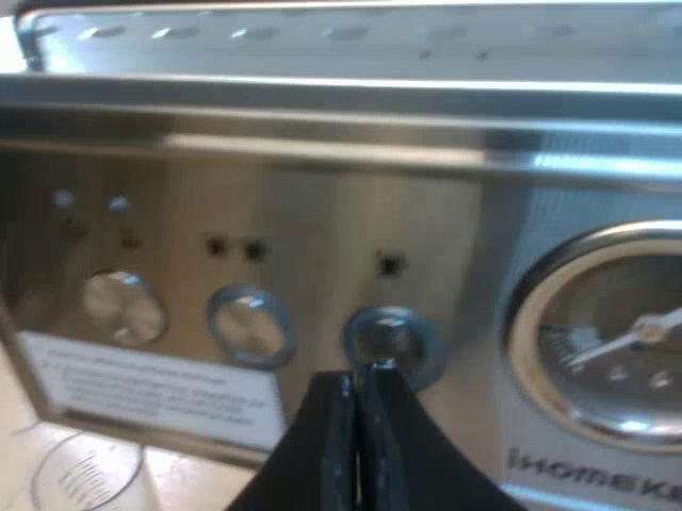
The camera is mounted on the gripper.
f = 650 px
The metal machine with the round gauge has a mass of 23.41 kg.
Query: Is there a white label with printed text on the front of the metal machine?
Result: Yes, there is a white label with text on the front of the machine.
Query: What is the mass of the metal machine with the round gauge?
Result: 23.41 kg
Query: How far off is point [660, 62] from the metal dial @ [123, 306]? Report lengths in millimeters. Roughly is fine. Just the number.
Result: 113
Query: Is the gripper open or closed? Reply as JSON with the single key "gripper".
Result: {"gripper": "closed"}
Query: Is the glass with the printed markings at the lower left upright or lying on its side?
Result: Upright
